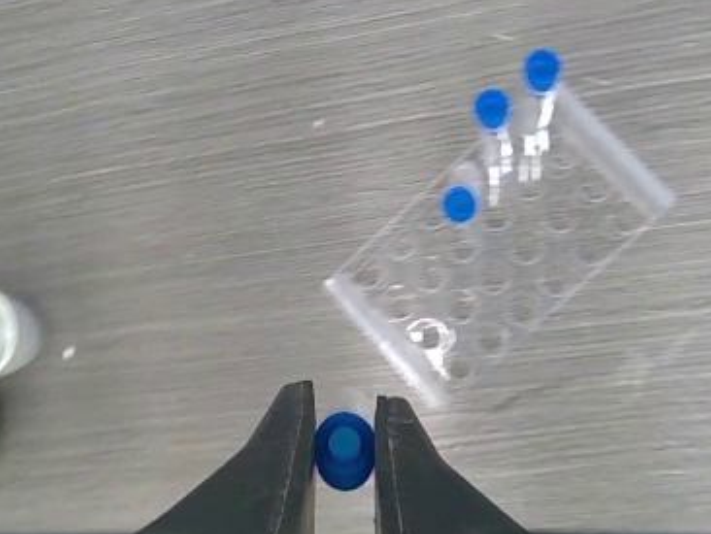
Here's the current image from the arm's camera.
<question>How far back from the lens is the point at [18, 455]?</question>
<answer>0.39 metres</answer>
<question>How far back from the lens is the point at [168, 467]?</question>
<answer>0.37 metres</answer>
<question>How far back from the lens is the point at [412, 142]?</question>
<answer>0.37 metres</answer>
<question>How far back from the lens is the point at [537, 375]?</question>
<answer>0.34 metres</answer>
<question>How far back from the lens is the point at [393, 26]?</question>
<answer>0.37 metres</answer>
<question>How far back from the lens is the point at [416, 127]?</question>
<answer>0.37 metres</answer>
